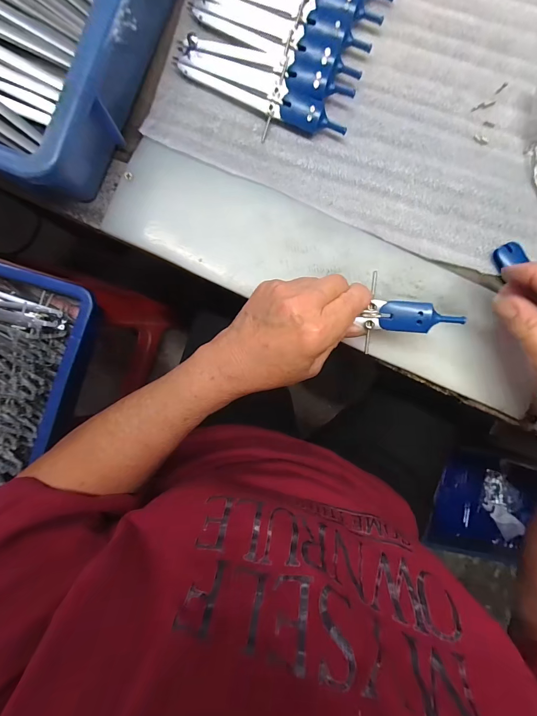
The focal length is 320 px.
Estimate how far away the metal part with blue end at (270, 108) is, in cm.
26.6
